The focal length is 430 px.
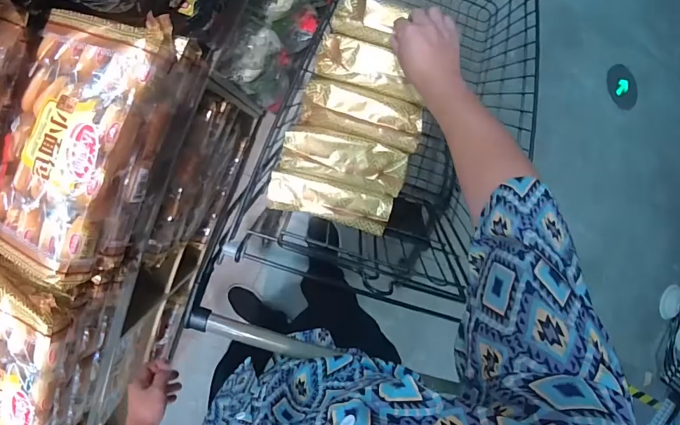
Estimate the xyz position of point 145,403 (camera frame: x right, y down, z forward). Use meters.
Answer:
(-0.278, 0.273, 0.533)

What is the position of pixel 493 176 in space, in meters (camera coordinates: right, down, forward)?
(0.167, -0.042, 0.448)

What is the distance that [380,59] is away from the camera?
0.634 m

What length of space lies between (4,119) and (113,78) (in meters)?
0.172

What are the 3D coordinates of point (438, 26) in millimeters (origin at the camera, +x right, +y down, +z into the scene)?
(134, -248, 525)

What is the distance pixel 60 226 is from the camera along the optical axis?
45.6cm

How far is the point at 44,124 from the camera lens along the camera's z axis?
0.419 meters

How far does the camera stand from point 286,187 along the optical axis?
2.169ft

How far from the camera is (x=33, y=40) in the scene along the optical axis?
0.431 m

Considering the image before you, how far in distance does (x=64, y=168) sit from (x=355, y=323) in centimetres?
59.7

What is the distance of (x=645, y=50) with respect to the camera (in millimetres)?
1401

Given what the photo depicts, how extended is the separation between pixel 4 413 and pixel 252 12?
81.3 centimetres

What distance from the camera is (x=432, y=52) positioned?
507 millimetres

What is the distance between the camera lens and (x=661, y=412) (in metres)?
1.527

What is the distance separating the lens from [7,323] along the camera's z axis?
0.411m
